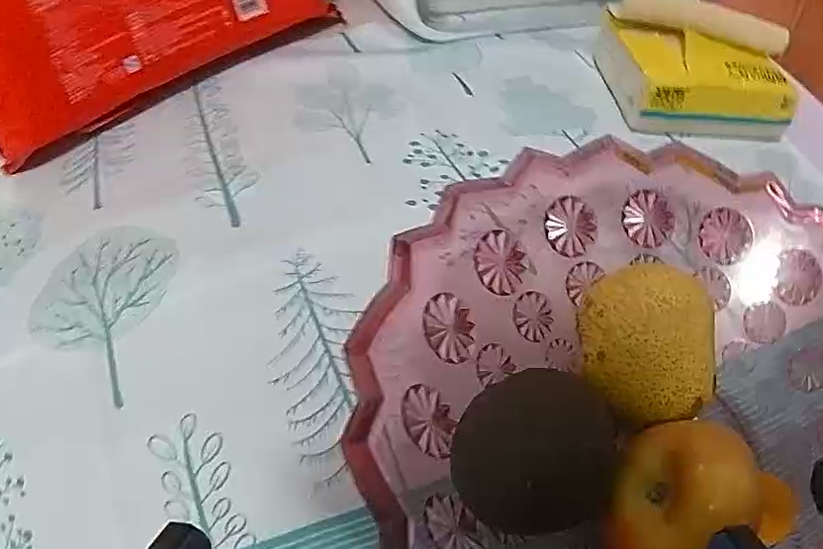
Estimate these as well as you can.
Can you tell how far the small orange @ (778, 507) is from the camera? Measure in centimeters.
Depth: 22.3 cm.

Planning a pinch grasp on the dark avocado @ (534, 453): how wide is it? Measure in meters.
Something like 0.059 m.

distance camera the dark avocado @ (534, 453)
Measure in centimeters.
19.0 cm or so.

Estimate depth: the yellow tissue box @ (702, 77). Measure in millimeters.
About 359 mm from the camera.

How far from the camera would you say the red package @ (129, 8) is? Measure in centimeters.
I'd say 32.9 cm.

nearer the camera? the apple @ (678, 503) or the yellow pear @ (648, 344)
The apple is closer to the camera.

